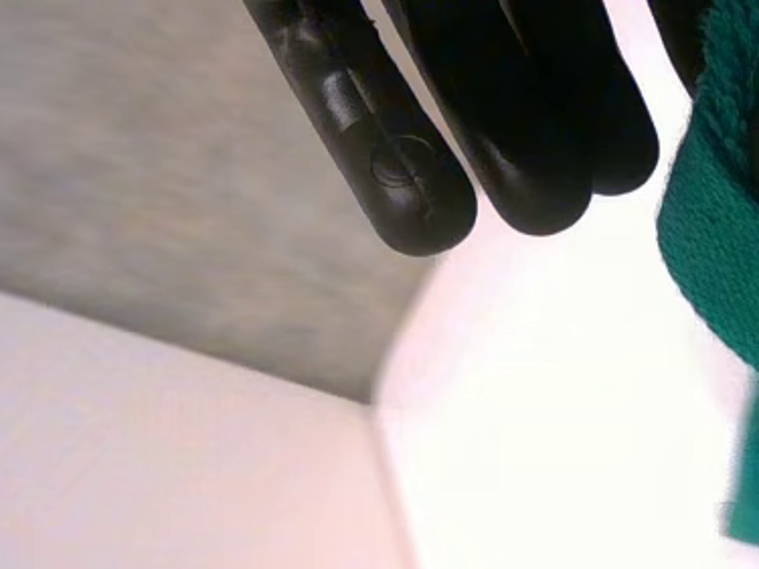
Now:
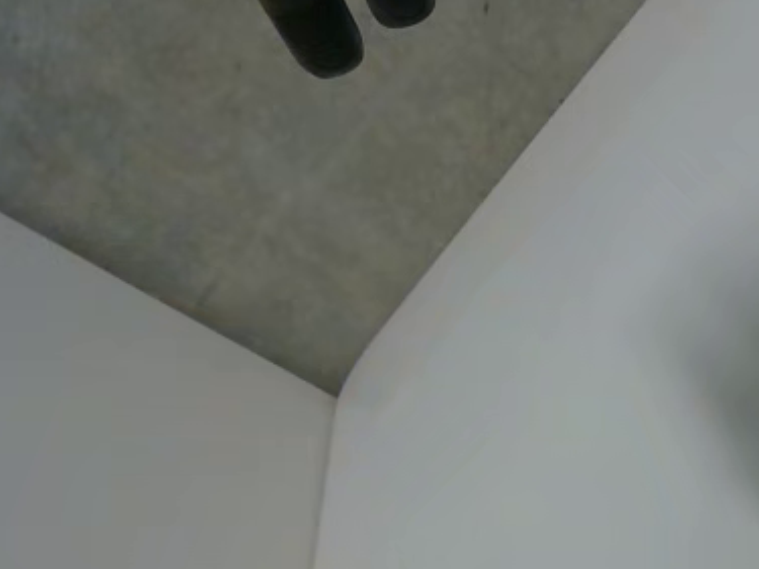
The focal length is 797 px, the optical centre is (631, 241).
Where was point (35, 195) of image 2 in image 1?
[37, 270]
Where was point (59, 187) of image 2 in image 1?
[61, 258]
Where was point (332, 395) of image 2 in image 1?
[366, 403]
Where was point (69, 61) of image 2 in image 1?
[48, 132]
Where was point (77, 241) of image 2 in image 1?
[89, 308]
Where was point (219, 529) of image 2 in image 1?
[325, 549]
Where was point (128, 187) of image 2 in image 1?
[130, 245]
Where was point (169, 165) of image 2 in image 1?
[167, 216]
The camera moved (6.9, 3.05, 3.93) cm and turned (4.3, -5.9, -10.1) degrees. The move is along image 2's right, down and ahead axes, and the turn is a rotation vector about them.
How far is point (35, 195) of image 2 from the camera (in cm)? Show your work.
Match in image 1: (37, 270)
Lens distortion: too large to triangulate
Depth by eye ≈ 61.3 cm
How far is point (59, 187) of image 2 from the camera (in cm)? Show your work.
Match in image 1: (61, 258)
Lens distortion: too large to triangulate
Depth by eye ≈ 61.5 cm
